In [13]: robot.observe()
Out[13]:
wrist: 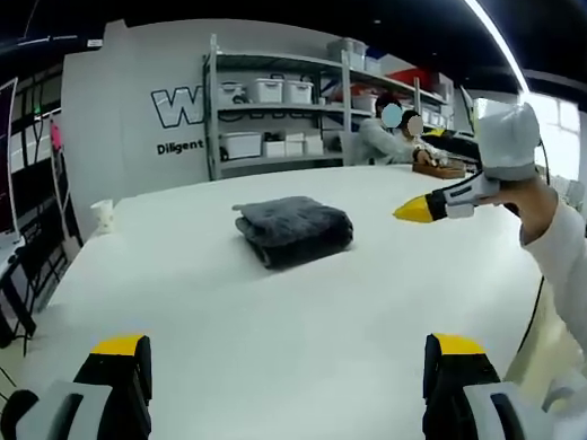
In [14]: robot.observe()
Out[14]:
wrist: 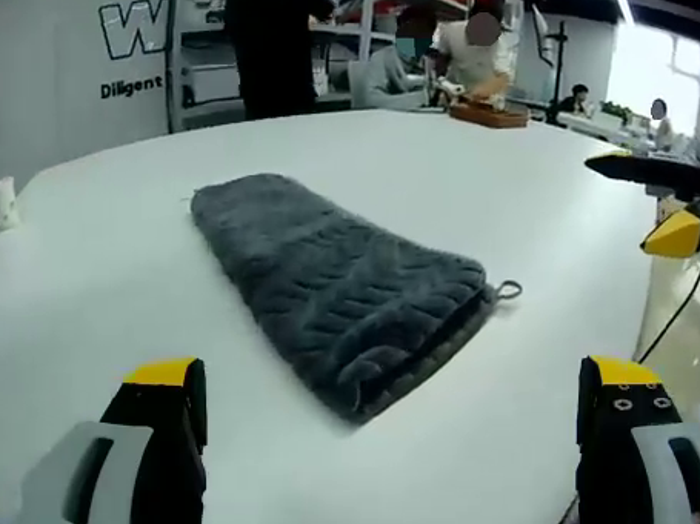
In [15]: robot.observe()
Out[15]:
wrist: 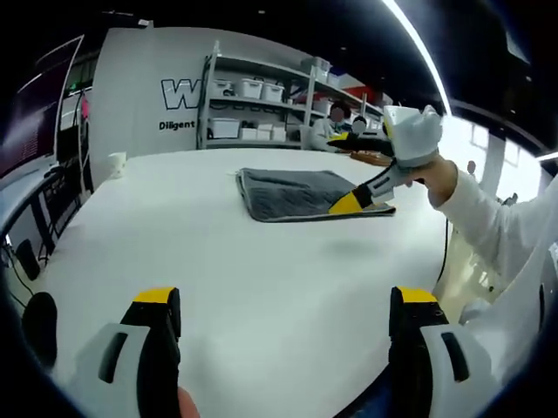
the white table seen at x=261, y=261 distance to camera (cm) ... 22.5
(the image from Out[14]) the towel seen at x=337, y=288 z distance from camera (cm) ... 24.7
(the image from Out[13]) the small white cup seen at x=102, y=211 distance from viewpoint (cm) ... 49.2
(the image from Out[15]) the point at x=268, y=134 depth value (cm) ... 263.8
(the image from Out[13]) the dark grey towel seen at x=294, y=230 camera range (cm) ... 37.2
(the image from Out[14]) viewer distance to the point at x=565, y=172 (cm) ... 67.8
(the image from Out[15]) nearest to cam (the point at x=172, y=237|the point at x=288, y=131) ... point at x=172, y=237
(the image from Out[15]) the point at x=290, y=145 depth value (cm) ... 298.7
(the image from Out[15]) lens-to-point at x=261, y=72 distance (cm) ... 226.2
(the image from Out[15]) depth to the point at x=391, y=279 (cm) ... 20.9
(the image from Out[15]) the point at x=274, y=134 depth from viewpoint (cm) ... 269.6
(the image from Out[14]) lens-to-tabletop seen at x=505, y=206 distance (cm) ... 47.6
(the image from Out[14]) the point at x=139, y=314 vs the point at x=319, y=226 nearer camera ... point at x=139, y=314
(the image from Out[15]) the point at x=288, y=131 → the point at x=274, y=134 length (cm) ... 36.1
